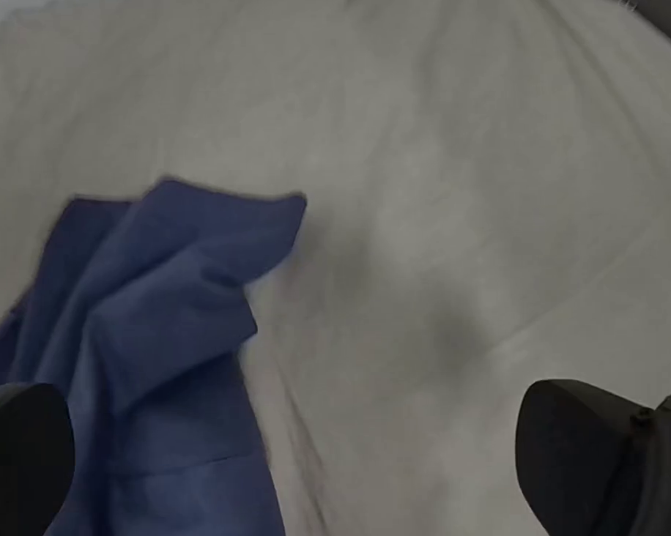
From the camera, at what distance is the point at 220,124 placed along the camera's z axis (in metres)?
0.285

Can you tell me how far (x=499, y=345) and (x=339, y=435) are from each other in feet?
0.284

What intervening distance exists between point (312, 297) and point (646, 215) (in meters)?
0.219

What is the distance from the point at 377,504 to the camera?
163 mm

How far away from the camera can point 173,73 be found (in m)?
0.327

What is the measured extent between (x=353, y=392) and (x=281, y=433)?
0.037 metres

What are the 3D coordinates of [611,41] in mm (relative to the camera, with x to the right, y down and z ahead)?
(283, -207, 314)

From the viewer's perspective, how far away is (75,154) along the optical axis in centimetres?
27.1

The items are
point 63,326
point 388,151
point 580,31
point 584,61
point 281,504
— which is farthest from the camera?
point 580,31

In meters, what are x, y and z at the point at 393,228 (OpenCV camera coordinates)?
(0.032, -0.021, 0.233)

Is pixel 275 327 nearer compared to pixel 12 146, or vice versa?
pixel 275 327

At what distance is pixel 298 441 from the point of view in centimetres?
17.7

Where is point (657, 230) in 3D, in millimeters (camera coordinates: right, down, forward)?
(208, -13, 218)

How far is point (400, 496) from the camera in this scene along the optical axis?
0.164 metres

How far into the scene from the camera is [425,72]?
0.310 m

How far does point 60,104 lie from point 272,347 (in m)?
0.314

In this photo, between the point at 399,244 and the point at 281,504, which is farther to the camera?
the point at 399,244

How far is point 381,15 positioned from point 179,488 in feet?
1.426

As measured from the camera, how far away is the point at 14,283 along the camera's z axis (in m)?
0.211

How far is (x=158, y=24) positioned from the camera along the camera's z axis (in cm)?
40.1

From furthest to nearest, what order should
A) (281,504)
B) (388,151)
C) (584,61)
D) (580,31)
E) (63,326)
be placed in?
(580,31)
(584,61)
(388,151)
(63,326)
(281,504)

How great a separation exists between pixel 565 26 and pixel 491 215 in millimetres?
280

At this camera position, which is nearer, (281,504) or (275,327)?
(281,504)
